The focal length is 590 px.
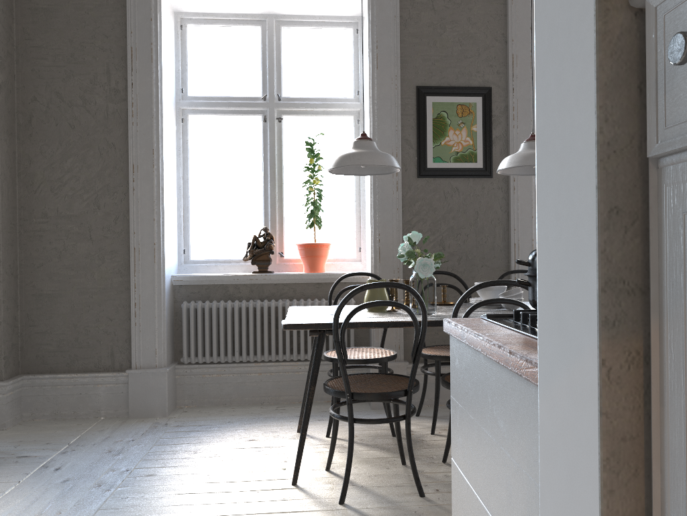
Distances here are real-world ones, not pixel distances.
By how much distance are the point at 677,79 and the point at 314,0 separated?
3.91 metres

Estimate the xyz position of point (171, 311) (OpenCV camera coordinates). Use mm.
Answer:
(-1337, 361, 4018)

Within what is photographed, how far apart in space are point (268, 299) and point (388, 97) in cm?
160

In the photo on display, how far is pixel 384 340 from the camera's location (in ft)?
12.2

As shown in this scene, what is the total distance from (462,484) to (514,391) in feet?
1.62

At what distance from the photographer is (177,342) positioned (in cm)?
409

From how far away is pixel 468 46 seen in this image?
404 cm

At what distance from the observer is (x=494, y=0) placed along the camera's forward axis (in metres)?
4.06

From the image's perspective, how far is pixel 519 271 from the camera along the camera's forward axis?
3903 mm

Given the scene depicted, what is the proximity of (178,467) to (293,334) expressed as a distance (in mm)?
1329

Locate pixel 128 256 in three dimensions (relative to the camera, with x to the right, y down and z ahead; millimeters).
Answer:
(-1557, -11, 3845)

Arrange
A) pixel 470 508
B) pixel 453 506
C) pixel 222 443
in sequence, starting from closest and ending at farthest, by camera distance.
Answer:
pixel 470 508 → pixel 453 506 → pixel 222 443

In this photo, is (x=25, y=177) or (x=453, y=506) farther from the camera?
(x=25, y=177)

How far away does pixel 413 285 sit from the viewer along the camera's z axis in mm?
2897

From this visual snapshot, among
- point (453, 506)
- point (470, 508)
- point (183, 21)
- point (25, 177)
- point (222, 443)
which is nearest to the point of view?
point (470, 508)

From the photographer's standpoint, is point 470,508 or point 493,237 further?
point 493,237

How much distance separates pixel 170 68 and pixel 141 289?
1.53 metres

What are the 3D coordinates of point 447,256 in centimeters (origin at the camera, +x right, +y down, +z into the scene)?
(53, -1, 404)

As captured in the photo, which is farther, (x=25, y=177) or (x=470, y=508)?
(x=25, y=177)

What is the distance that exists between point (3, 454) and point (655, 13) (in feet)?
11.8

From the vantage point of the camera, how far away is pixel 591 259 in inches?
24.9

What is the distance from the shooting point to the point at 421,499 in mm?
2482

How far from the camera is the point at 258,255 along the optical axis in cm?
412
